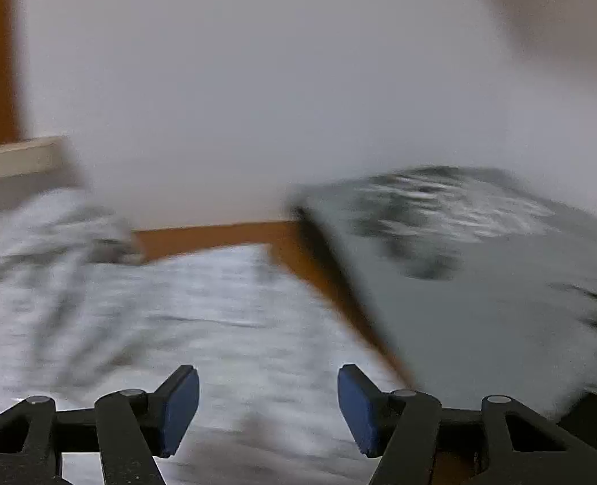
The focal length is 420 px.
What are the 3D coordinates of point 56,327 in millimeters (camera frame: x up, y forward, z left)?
(-55, 247, 163)

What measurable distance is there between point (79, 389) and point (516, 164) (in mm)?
545

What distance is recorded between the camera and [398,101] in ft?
1.49

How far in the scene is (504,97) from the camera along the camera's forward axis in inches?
19.07

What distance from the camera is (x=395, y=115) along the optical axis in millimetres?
459

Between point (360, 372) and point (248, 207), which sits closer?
point (360, 372)

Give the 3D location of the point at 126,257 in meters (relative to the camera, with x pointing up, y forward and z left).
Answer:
(-0.012, 0.350, 0.151)

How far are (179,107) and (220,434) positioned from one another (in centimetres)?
32.2

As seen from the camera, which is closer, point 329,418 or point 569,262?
point 329,418

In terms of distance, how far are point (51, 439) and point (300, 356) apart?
17.5cm

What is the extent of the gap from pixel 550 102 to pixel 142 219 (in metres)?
0.50

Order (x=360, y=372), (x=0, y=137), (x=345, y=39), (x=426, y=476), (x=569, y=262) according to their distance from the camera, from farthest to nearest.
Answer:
(x=345, y=39)
(x=0, y=137)
(x=569, y=262)
(x=360, y=372)
(x=426, y=476)

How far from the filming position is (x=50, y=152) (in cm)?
33.8

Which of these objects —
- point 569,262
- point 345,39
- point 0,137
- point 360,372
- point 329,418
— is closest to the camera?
point 360,372

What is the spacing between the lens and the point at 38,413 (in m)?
0.07

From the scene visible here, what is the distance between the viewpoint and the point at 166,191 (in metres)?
0.42

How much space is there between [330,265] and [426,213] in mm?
101

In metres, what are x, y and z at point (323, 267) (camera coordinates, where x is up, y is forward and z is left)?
(-0.021, 0.349, -0.021)

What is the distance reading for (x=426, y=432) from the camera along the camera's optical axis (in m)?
0.07

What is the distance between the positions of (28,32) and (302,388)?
40.4cm

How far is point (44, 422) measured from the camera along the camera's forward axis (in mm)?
67

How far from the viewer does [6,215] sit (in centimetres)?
37.5

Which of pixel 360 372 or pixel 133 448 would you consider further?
pixel 360 372
